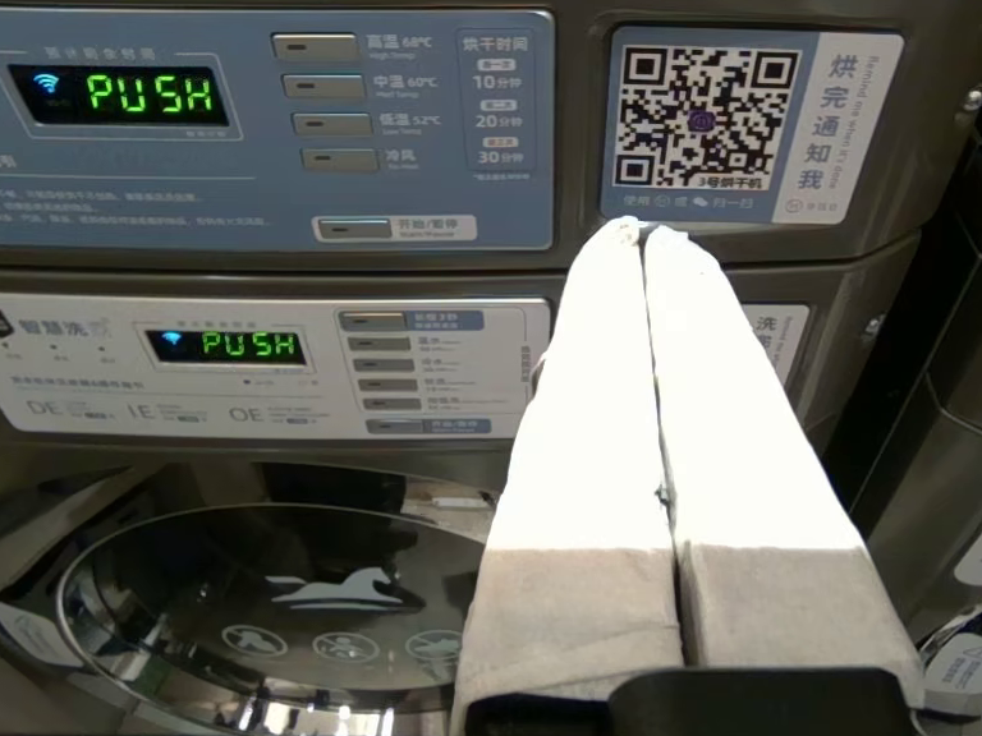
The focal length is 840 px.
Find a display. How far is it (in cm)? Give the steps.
Pixel: (116, 95)
Edge pixels: (19, 95), (221, 97)
Size in pixels = sqrt((221 - 19)^2 + (97 - 95)^2) = 202 px
Real size ≈ 7.1 cm
Depth = focal length * real size / size in pixels = 840 * 7.1 / 202 = 29.5 cm
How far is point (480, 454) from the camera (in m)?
0.454
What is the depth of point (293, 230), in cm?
33.3
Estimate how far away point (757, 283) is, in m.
0.372
